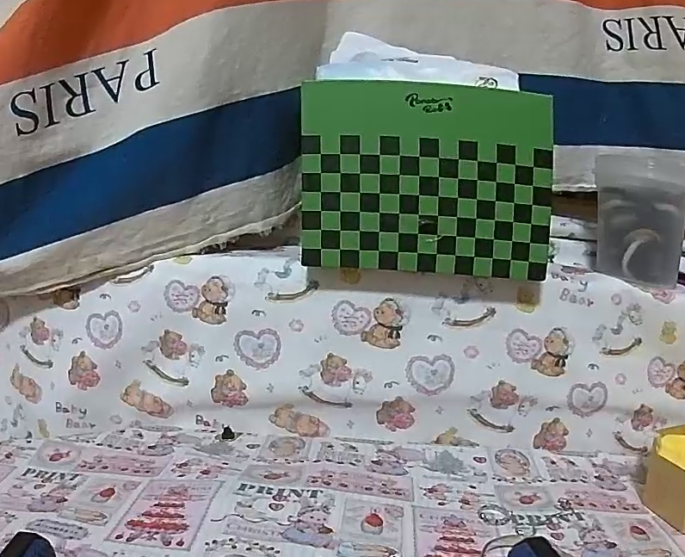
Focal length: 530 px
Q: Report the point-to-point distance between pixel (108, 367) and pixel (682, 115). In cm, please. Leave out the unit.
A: 57.4
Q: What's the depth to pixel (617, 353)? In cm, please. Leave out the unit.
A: 38.3
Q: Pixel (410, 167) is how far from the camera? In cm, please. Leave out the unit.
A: 35.2
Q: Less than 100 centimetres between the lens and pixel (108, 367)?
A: Yep.
